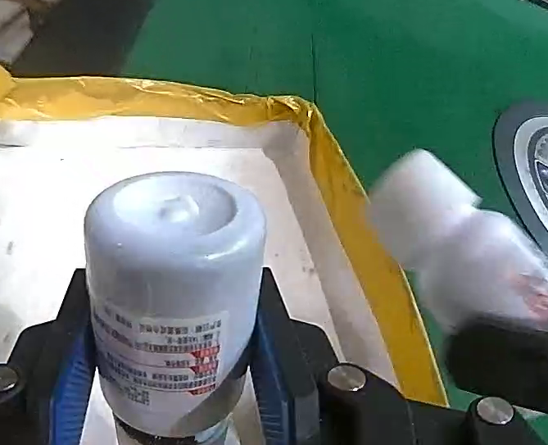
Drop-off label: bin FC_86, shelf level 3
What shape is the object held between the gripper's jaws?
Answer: It is roughly cylindrical.
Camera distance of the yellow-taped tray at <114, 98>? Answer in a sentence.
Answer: The camera is 22.2 centimetres from the yellow-taped tray at <114, 98>.
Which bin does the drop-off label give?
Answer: Bin FC_86
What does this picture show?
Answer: A gripper holds an upside-down white bottle with a printed label over a white tray edged in yellow tape on a green surface, with another blurry white object at the right.
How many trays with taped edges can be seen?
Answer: Just one
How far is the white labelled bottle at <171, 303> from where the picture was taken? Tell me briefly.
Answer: About 8.7 centimetres from the camera.
